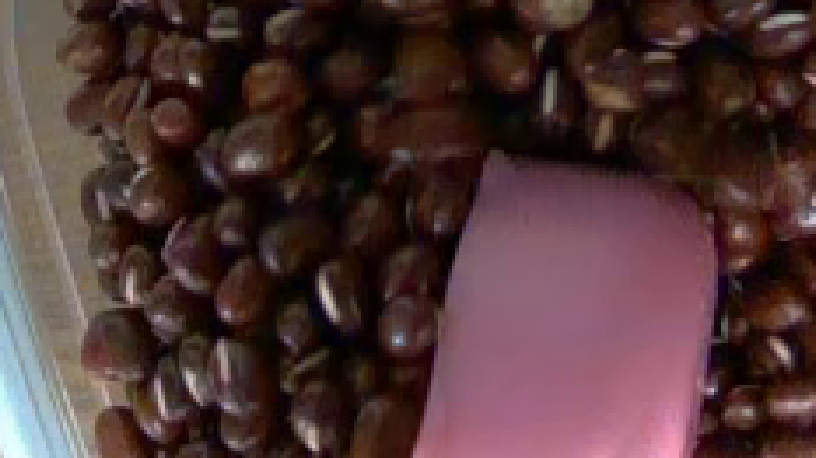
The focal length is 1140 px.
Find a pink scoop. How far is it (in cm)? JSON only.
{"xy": [576, 316], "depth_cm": 10.8}
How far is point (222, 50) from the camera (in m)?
0.121
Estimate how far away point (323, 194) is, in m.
0.119
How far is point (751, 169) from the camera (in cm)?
11.1
